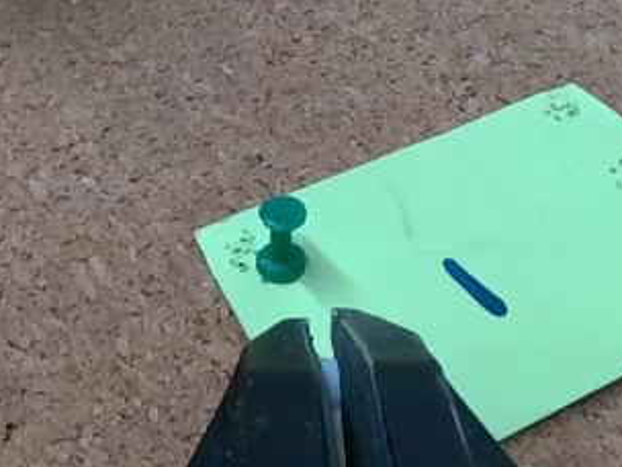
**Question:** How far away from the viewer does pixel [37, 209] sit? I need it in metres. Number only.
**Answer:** 0.131

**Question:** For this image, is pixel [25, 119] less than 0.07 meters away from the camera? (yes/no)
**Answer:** no

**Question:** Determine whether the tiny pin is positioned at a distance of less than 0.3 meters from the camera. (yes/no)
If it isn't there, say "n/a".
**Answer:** yes

